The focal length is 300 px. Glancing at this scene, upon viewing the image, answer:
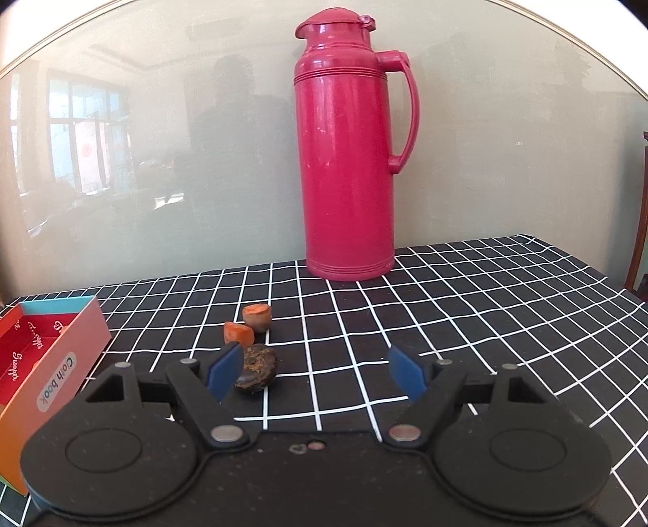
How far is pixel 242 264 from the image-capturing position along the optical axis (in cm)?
50.5

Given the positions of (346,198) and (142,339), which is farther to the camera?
(346,198)

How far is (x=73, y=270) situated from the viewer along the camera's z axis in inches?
18.23

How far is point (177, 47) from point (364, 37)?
11.82 inches

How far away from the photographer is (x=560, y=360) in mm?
209

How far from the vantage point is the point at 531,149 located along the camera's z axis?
0.47 meters

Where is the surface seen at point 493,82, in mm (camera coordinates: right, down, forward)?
(339, -372, 416)

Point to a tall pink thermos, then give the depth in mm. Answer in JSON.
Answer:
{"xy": [348, 162], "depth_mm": 352}

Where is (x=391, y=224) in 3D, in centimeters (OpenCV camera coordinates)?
(10.2, -7.0, 40.4)

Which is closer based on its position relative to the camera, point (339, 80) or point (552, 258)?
point (339, 80)

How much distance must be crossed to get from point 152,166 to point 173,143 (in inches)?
2.08

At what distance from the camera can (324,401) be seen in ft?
0.71

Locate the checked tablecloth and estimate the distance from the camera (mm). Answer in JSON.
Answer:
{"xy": [446, 308], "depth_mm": 319}

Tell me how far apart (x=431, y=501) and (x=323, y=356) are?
23.1cm

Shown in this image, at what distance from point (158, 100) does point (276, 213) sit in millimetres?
285

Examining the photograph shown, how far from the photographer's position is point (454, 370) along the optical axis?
3.29 inches

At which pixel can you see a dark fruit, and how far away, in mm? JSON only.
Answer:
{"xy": [256, 367], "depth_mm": 223}

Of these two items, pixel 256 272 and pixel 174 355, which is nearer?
pixel 174 355

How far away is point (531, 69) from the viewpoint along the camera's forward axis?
0.40 meters

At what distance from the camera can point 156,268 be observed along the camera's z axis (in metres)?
0.49
